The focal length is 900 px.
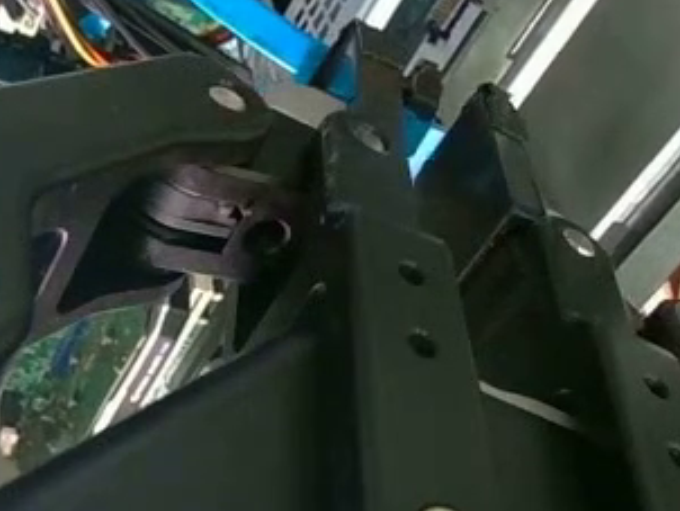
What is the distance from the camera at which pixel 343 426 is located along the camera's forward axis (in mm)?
78

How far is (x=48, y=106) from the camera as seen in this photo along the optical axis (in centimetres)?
9.5

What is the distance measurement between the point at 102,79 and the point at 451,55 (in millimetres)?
115

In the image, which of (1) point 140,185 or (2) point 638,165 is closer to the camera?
(1) point 140,185

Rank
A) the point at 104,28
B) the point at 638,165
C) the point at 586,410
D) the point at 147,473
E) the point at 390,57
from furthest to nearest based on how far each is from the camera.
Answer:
the point at 104,28, the point at 638,165, the point at 390,57, the point at 586,410, the point at 147,473

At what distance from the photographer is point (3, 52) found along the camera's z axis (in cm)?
31.0

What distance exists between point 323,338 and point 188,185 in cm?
3.1

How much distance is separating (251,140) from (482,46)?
10.6 centimetres

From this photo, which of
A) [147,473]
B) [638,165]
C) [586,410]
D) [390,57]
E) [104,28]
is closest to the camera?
[147,473]

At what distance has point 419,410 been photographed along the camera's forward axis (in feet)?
0.256

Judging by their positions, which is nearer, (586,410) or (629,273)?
(586,410)

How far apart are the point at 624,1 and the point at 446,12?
0.098 m

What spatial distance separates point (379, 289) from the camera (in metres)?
0.090

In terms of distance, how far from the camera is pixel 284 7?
0.255m

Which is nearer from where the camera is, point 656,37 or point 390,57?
point 390,57

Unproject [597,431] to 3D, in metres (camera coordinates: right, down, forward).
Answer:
(0.026, 0.018, 0.093)

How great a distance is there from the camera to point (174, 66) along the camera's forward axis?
11.4cm

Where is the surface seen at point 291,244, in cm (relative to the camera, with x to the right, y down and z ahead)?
(-0.6, -0.2, 11.8)

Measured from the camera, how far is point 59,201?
89 mm

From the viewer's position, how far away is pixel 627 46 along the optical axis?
0.844 ft

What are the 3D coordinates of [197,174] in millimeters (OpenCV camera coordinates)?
(-17, -10, 110)

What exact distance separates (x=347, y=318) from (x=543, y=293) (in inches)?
1.47

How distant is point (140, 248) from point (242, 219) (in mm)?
14
